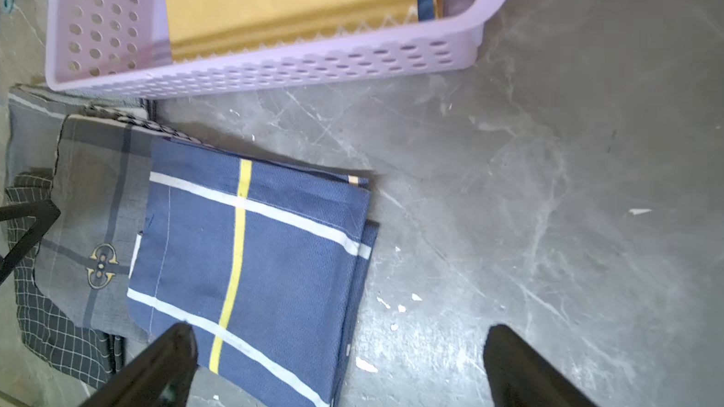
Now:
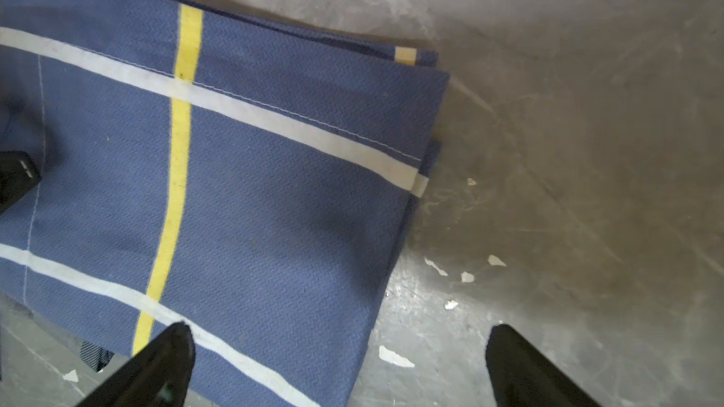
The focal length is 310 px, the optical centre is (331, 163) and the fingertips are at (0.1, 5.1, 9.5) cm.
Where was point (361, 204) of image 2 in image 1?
[334, 263]
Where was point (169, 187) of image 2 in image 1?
[233, 256]
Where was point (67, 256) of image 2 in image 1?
[176, 300]
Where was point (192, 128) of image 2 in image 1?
[246, 222]
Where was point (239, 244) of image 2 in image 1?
[271, 290]
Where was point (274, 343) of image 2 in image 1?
[291, 354]
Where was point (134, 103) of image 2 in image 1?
[216, 210]
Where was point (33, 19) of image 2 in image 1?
[168, 168]
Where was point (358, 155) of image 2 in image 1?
[331, 235]
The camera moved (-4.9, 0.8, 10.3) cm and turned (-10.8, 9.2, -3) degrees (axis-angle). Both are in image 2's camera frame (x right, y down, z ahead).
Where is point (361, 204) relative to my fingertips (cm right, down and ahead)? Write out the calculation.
In image 1: (334, 263)
Lens distortion: small
Corrected for the turn = (334, 263) rotated by (10.8, -9.2, 3) degrees = (281, 201)
Shift in x = 281 - 361 = -80 px
Pixels from centre = 281 - 331 = -50 px
Depth = (focal length × move right - pixels from centre × move ahead) / shift = (310 × (-4.9) - (-50) × 10.3) / (-80) = (-1519 - (-515)) / (-80) = -1004 / (-80) = 12.6 cm
Right of the camera ≈ 1.2 cm
Down from the camera ≈ 1.5 cm
From the fingertips = (right, down, depth) - fingertips = (1.2, 1.5, 12.6) - (0.1, 5.1, 9.5) = (1.1, -3.6, 3.1) cm
Between the fingers? no
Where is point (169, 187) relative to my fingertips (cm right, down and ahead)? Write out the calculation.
In image 1: (233, 256)
Lens distortion: small
Corrected for the turn = (233, 256) rotated by (10.8, -9.2, 3) degrees = (176, 192)
Shift in x = 176 - 169 = 7 px, too small to triangulate
Depth ≈ 15.0 cm
Right of the camera = (x - centre x) × depth / focal length = (169 - 331) × 15.0 / 310 = -7.8 cm
Down from the camera = (y - centre y) × depth / focal length = (187 - 163) × 15.0 / 310 = 1.2 cm
From the fingertips = (right, down, depth) - fingertips = (-7.8, 1.2, 15.0) - (0.1, 5.1, 9.5) = (-7.9, -3.9, 5.5) cm
Between the fingers? no
